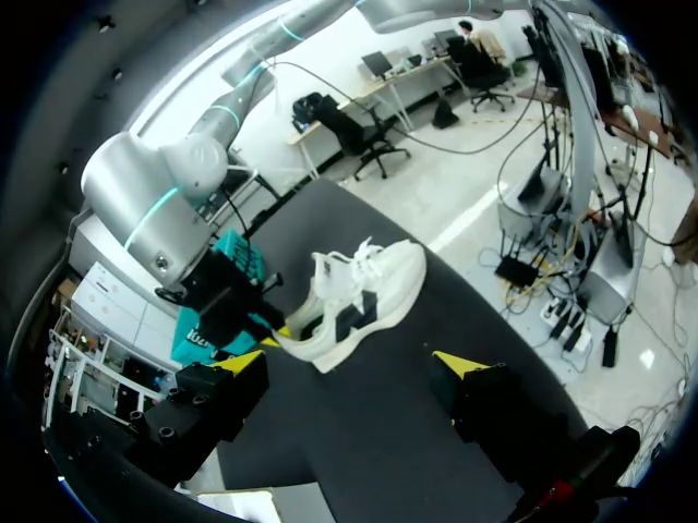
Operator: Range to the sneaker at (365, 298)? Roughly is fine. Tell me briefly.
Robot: Maybe 0.36 m.
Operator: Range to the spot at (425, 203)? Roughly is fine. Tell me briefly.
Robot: Maybe 1.67 m.
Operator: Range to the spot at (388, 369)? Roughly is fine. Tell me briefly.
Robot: Maybe 0.33 m.
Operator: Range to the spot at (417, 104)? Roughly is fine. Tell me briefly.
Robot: Maybe 3.04 m.
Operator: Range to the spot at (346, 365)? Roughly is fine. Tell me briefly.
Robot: Maybe 0.38 m.
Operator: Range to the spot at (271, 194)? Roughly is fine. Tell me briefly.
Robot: Maybe 3.05 m.
